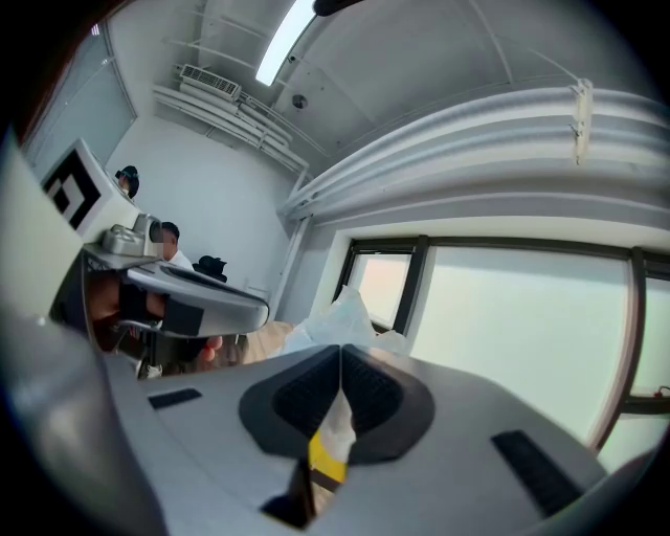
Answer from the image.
Query: How far does the camera sit from the surface at column 275, row 299?
A: 1.1m
B: 0.6m
C: 2.1m
Result: C
Query: What's the distance from my viewpoint to the surface at column 451, row 178?
A: 1.4m
B: 0.8m
Result: B
Query: Check which of the surface at column 260, row 130 and the surface at column 451, row 337 is farther from the camera.
A: the surface at column 451, row 337
B: the surface at column 260, row 130
Result: B
